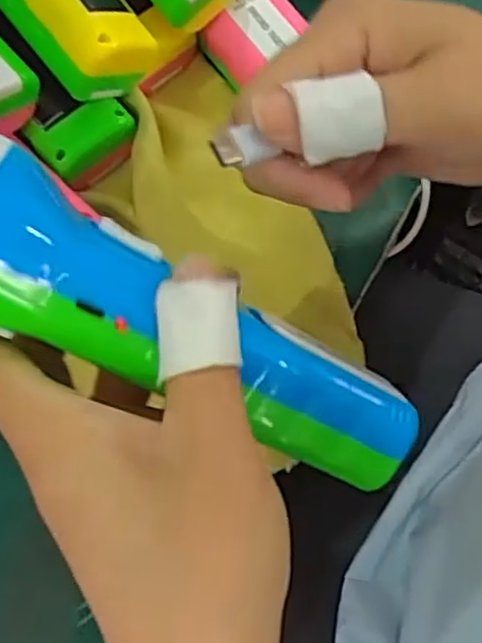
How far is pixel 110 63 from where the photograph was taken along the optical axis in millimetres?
277

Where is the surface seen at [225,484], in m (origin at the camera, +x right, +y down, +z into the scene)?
(-0.004, 0.041, 0.181)

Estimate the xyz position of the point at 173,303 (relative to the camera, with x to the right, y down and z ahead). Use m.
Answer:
(-0.017, -0.005, 0.186)

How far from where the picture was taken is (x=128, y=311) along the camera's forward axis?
194mm

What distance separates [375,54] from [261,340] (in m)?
0.088

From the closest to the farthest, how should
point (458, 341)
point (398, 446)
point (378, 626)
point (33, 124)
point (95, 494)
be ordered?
point (95, 494), point (398, 446), point (33, 124), point (378, 626), point (458, 341)

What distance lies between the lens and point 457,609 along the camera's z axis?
0.349 meters

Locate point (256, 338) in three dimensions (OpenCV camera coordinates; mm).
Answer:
(5, 5, 213)

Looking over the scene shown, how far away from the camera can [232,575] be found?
176mm

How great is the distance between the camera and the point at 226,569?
0.176 meters

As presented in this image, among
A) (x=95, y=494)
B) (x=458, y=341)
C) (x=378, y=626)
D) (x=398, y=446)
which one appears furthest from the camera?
(x=458, y=341)

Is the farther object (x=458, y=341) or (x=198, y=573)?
(x=458, y=341)

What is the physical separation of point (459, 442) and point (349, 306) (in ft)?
0.435

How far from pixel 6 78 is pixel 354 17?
13.9 centimetres

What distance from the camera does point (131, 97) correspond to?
0.311 meters

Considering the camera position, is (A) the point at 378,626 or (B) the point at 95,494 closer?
(B) the point at 95,494

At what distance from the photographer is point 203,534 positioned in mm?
176

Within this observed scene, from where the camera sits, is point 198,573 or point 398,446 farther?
point 398,446

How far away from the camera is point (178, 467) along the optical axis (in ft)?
0.584

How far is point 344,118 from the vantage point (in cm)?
18.8

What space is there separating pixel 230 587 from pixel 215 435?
0.036 metres

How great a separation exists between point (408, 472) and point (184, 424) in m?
0.251

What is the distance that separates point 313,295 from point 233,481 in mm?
140
